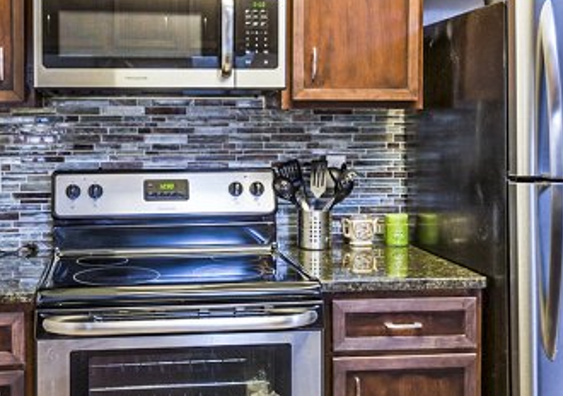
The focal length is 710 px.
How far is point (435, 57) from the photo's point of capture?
8.24 ft

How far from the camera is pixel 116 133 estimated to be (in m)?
2.60

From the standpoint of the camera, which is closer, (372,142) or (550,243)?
(550,243)

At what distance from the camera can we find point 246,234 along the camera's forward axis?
261 cm

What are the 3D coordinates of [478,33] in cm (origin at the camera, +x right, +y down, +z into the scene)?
(60, -51, 221)

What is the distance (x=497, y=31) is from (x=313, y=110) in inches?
30.7

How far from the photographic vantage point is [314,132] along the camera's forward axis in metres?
2.77

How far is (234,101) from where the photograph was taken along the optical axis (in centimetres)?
268

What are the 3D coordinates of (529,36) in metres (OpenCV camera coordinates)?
(0.68, -0.44, 1.99)

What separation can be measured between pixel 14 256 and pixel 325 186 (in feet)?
3.76

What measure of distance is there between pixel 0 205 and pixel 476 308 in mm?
1676

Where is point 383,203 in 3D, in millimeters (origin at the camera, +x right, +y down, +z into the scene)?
(397, 22, 2833)

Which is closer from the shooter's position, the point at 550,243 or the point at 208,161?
the point at 550,243

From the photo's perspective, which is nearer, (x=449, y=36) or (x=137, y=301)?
(x=137, y=301)

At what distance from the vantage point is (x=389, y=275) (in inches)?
85.7

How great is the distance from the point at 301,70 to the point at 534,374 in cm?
117

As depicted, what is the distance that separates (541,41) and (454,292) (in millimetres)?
757

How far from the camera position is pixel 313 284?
6.79 feet

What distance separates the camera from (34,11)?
2.15m

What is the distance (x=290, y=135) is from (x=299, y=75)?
0.39 metres

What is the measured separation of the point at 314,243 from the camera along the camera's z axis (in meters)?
2.61
